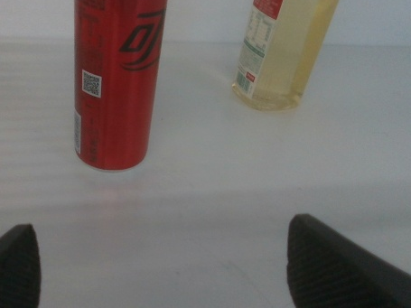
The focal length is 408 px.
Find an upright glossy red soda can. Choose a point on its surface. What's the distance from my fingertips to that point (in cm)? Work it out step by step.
Where the fingertips would meet: pixel (165, 252), depth ≈ 11.9 cm
Upright glossy red soda can: pixel (118, 73), depth ≈ 25.0 cm
Forward = object depth − fingertip depth = 25.0 − 11.9 = 13.1 cm
Right of the fingertips ≈ -2.4 cm
Down from the fingertips ≈ -7.5 cm
Total distance = √(forward² + right² + down²) = √(13.1² + (-2.4)² + (-7.5)²) = 15.3 cm
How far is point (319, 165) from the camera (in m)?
0.359
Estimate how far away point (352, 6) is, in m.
0.548
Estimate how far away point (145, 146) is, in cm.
32.0
